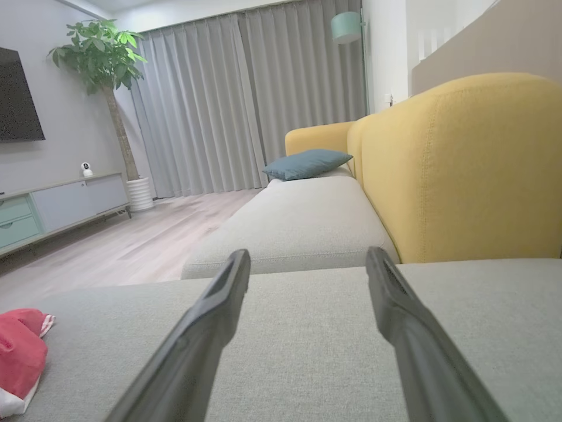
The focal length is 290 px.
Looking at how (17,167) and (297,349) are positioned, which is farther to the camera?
(17,167)

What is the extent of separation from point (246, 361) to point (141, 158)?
14.059ft

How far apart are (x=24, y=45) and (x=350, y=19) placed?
295.1cm

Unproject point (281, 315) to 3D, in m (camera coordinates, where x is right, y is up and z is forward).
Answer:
(0.000, -0.136, 0.365)

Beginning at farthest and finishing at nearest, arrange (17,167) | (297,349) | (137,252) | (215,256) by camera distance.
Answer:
1. (17,167)
2. (137,252)
3. (215,256)
4. (297,349)

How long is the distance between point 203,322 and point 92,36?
393.2cm

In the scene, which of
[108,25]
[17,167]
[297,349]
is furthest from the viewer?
[108,25]

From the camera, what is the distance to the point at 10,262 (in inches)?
87.75

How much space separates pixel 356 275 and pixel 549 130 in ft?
1.432

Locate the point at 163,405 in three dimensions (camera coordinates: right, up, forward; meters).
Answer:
(-0.024, -0.039, 0.057)

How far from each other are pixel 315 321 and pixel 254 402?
12.2 centimetres

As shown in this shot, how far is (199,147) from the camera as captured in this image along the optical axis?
4.051 metres

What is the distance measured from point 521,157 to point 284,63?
3.597m

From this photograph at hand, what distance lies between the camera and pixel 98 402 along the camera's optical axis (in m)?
0.280

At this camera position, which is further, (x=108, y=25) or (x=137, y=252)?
(x=108, y=25)

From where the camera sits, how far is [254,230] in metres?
0.833

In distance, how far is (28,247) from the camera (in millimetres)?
2513

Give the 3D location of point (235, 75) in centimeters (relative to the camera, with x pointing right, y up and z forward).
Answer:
(-55.3, 167.1, 375.3)

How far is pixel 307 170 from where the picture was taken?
5.790 feet

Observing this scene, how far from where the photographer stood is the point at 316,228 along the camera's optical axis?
774mm

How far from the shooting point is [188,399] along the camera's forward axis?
0.061 metres

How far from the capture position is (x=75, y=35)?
3060 mm

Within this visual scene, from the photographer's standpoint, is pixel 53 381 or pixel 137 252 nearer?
pixel 53 381
